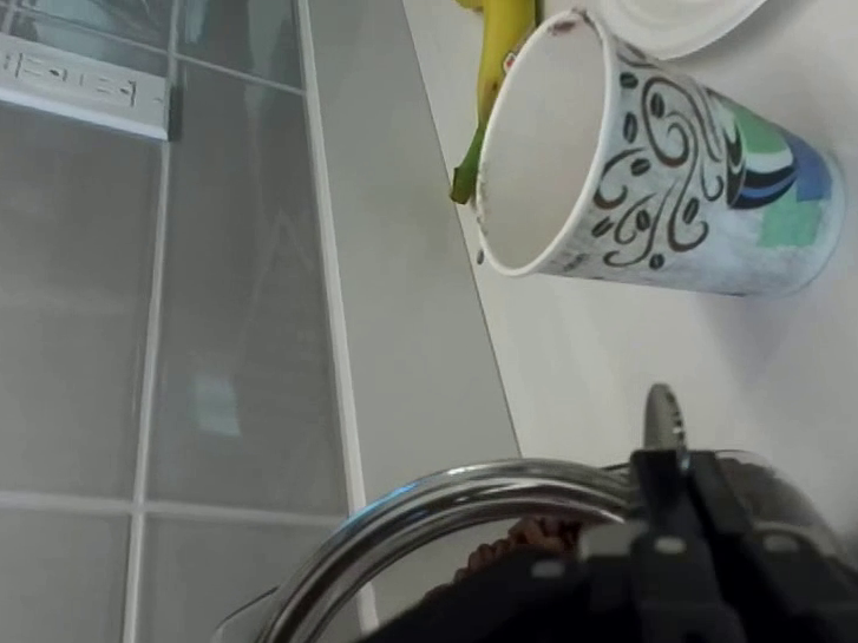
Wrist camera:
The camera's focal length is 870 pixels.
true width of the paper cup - 7 cm
